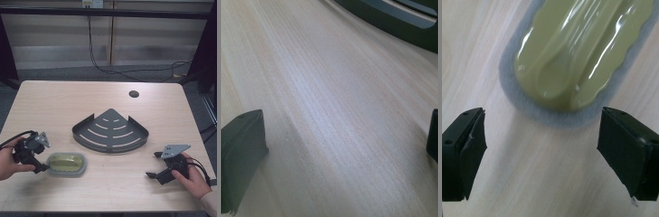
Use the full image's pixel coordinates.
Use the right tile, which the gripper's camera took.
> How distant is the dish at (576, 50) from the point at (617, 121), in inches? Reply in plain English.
Going straight from the point at (617, 121) to the dish at (576, 50) covers 1.7 in.
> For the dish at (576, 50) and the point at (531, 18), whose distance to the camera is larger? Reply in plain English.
For the dish at (576, 50) versus the point at (531, 18), the deeper object is the point at (531, 18).
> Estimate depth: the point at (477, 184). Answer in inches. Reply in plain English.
The z-distance from the camera to the point at (477, 184) is 5.9 in.
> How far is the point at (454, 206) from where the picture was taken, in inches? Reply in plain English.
The point at (454, 206) has a depth from the camera of 5.8 in.
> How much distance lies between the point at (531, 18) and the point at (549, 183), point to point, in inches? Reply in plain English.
From the point at (531, 18) to the point at (549, 183) it is 5.1 in.
